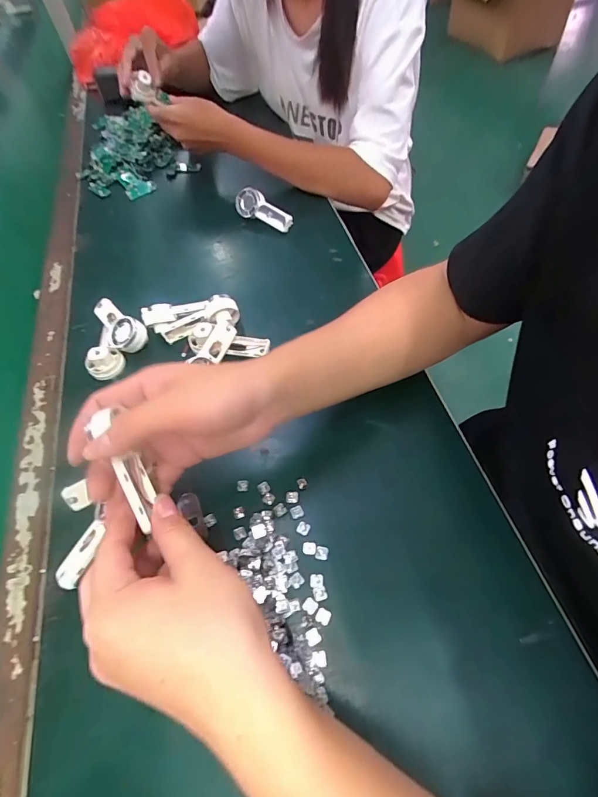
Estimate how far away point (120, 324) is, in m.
0.47
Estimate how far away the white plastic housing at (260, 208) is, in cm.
61.3
